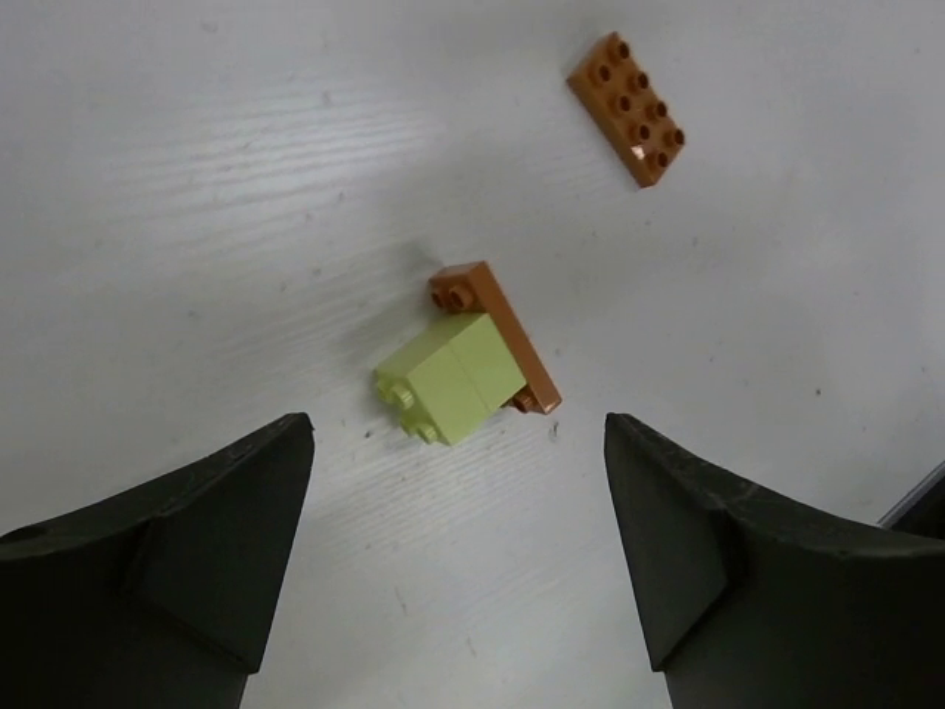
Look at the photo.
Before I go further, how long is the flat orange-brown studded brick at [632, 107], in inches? About 2.5 in, I think.
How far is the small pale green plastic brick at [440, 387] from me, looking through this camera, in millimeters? Approximately 198 mm.
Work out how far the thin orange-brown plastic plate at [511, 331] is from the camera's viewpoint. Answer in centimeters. Looks like 21.0 cm.
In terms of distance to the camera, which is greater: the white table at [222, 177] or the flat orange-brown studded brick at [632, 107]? The flat orange-brown studded brick is farther.
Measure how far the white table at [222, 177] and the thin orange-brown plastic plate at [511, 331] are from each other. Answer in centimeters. Best guess: 11.0 cm.
